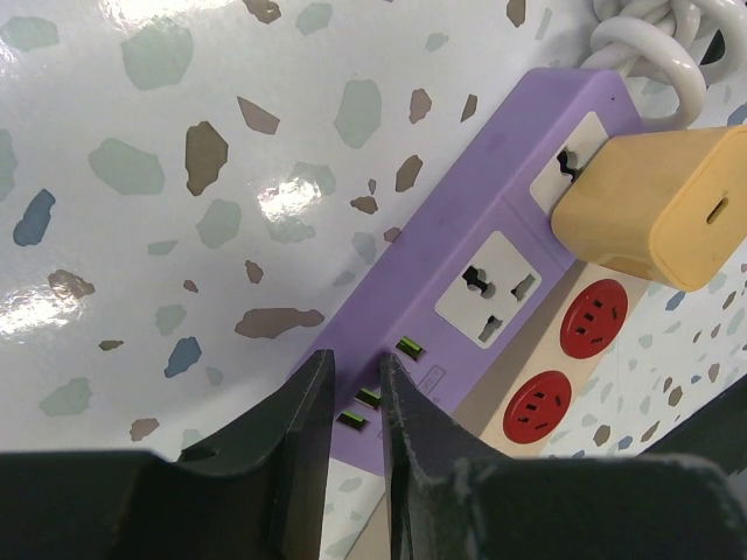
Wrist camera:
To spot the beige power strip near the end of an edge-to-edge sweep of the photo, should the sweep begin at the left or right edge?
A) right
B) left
B)
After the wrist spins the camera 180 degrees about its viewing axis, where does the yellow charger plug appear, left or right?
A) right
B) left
B)
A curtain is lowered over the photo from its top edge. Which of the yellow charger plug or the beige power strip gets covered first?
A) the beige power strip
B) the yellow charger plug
B)
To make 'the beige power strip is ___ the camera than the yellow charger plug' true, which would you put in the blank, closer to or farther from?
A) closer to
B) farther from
B)
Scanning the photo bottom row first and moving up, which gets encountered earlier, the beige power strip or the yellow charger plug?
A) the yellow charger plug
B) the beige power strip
B)
